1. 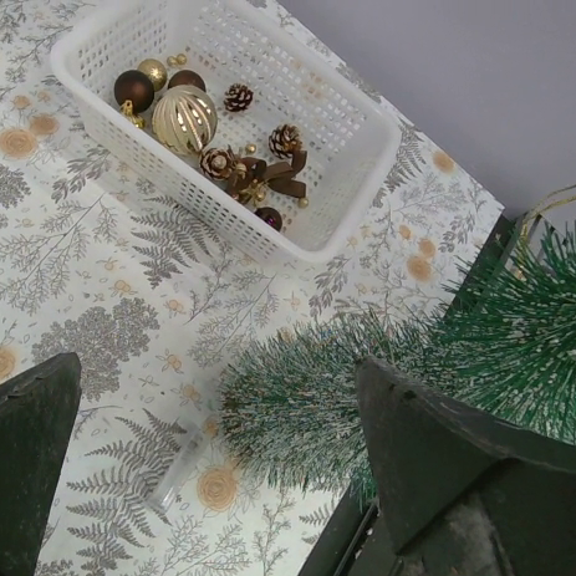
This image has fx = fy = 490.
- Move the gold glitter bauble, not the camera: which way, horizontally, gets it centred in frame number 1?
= right
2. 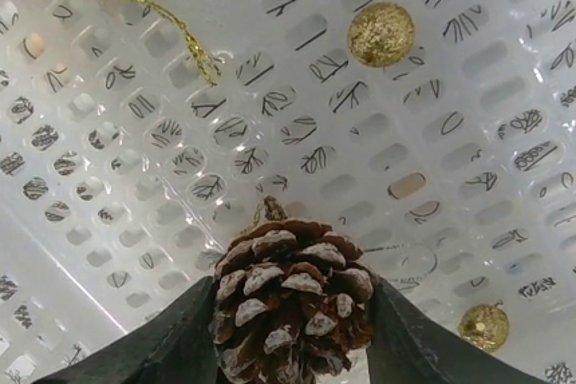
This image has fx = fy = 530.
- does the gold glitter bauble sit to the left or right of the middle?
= right
